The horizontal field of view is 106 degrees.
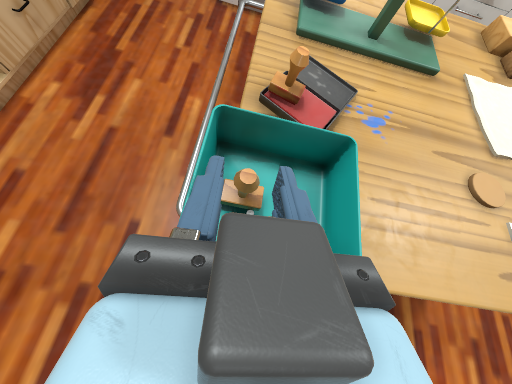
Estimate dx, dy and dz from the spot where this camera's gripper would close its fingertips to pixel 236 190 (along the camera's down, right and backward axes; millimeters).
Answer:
(11, -17, -65)

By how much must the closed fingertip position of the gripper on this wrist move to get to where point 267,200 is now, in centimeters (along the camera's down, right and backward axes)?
(2.4, 1.9, -8.8)

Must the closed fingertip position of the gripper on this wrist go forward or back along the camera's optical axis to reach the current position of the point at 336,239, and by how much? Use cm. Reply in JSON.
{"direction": "forward", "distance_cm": 5.4}

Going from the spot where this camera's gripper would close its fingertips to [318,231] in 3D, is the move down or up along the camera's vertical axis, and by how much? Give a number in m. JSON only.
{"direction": "down", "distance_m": 0.024}

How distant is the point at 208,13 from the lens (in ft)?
4.69

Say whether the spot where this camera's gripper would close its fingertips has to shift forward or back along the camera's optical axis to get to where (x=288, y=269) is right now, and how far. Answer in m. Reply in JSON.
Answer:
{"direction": "back", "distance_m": 0.113}

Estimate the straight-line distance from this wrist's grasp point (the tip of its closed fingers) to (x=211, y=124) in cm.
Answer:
7.5

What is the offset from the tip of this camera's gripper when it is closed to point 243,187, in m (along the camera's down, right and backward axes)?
(0.009, -0.007, -0.022)

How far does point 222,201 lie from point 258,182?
0.05 metres

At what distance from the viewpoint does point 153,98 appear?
3.641 ft

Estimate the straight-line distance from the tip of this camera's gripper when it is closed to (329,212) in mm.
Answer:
131

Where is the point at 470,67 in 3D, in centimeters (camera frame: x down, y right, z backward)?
(-28.0, 48.2, -43.8)

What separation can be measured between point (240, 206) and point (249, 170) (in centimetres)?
5.8

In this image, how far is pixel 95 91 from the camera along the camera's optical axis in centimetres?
106.2

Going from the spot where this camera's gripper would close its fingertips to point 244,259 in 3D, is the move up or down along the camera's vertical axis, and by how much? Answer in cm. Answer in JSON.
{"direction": "down", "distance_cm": 2.8}

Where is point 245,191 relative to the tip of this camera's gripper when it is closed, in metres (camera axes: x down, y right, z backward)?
(0.012, -0.005, -0.025)

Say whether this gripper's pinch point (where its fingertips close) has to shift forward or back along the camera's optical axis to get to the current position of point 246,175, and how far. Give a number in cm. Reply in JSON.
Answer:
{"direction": "forward", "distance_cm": 2.1}

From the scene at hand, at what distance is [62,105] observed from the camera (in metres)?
1.00

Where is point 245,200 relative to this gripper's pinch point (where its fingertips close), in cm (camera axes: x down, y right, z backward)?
(2.3, -0.7, -6.3)
